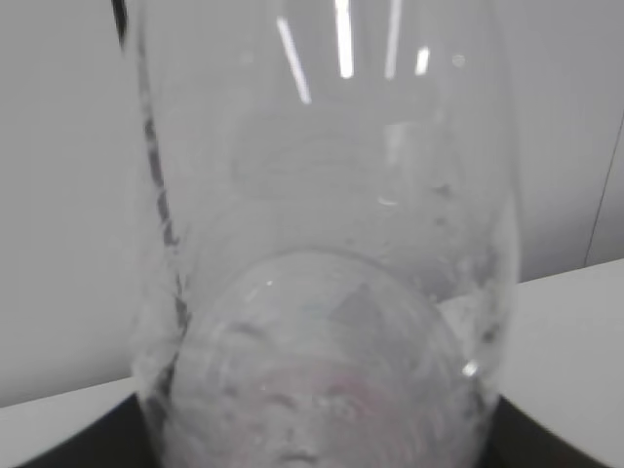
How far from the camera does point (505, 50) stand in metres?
0.34

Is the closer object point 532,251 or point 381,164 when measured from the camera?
point 381,164

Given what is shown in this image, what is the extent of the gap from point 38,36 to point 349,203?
210 mm

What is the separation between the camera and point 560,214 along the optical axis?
0.43 meters

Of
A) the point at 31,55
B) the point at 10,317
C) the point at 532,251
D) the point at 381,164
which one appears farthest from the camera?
the point at 532,251

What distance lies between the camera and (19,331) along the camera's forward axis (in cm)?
29.9

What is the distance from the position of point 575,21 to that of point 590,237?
0.682 feet

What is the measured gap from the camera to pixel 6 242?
0.890 feet

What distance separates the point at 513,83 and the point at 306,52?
152 mm

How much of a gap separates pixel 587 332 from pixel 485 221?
109mm

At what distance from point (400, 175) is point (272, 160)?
0.10 meters

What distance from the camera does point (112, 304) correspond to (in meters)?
0.31

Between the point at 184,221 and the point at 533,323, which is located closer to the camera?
the point at 184,221

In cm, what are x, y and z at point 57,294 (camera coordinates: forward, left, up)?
(29.6, 15.6, -4.7)

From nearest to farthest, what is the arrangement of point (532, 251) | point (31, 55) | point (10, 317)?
point (31, 55)
point (10, 317)
point (532, 251)

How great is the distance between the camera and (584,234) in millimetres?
450

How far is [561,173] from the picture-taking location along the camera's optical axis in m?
0.40

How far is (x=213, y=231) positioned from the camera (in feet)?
1.04

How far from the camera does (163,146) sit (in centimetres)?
30.0

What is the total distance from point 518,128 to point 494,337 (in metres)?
0.16

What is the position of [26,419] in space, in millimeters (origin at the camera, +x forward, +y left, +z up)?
(297, 175, -124)

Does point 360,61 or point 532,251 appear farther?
point 532,251

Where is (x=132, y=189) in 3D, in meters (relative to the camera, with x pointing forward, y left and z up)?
(0.287, 0.107, 0.017)
